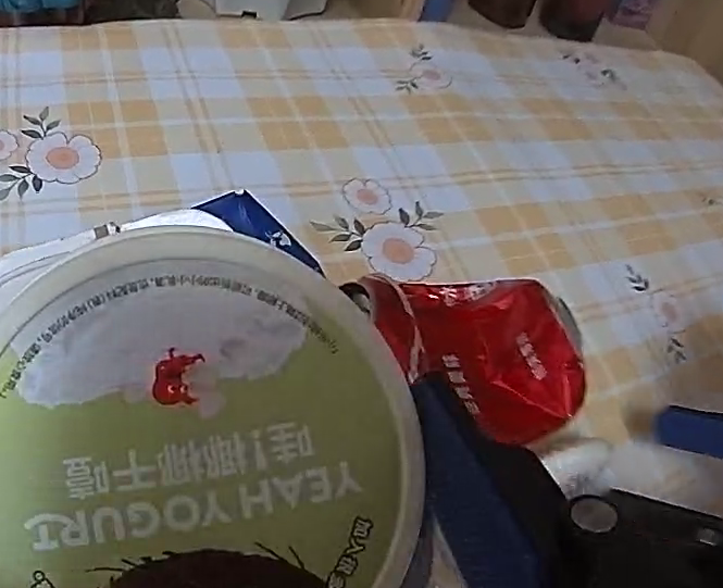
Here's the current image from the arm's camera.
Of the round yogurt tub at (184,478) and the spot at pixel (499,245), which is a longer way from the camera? The spot at pixel (499,245)
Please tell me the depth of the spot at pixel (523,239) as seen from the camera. 0.373 m
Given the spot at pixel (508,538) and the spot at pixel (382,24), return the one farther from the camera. The spot at pixel (382,24)
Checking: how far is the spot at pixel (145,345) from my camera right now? 0.105 m
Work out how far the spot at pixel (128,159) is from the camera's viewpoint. 0.321 m
